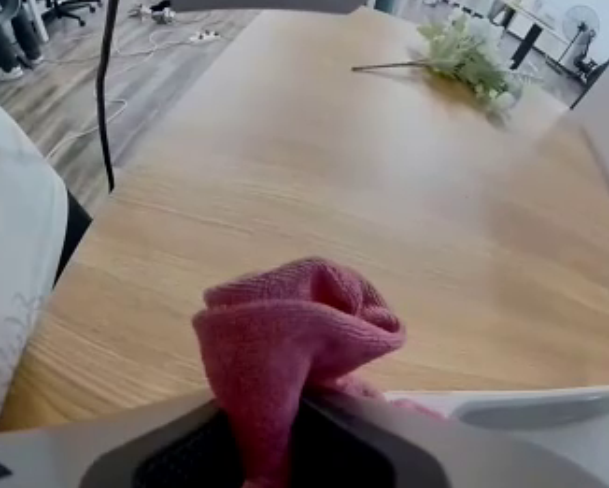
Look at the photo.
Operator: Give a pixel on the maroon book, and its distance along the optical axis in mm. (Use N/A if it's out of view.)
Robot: N/A
